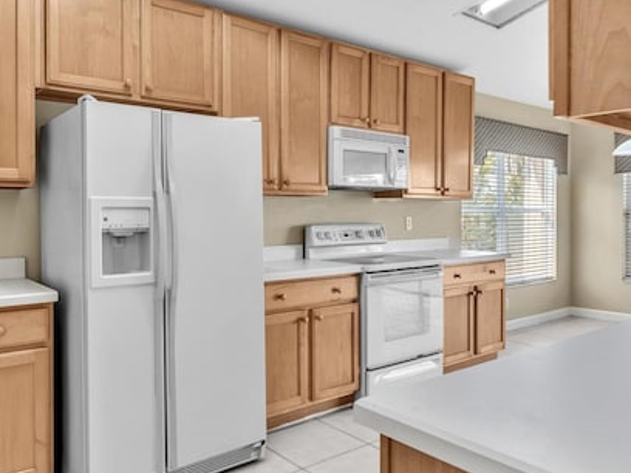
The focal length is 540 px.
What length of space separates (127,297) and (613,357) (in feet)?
5.91

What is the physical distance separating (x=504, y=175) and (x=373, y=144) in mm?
2371

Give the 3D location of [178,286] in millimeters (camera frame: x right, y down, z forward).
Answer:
(-600, 219, 2366)

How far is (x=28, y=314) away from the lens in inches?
86.6

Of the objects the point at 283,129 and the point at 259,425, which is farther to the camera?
the point at 283,129

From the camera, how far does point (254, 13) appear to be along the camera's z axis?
319 cm

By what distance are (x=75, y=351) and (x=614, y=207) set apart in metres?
5.63

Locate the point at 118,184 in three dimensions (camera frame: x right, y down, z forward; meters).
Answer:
(-0.82, -0.22, 2.23)

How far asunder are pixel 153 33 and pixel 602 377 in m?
2.57

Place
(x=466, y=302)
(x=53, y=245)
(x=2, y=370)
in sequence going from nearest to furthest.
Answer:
1. (x=2, y=370)
2. (x=53, y=245)
3. (x=466, y=302)

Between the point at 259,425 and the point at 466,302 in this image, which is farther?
the point at 466,302

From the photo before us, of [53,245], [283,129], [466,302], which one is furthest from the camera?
[466,302]

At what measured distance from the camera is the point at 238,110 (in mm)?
3093

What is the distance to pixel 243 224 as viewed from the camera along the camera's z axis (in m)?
2.58

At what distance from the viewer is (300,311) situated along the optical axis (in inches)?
120

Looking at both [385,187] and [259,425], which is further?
[385,187]

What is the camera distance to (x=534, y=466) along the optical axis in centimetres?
69

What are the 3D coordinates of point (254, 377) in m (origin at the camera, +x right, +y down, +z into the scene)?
(-0.30, 0.68, 2.63)

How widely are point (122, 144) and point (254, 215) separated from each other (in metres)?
0.69

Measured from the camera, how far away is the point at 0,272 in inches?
104

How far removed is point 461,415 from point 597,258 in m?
5.95

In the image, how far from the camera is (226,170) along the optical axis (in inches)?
98.7

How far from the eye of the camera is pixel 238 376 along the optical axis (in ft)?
8.45
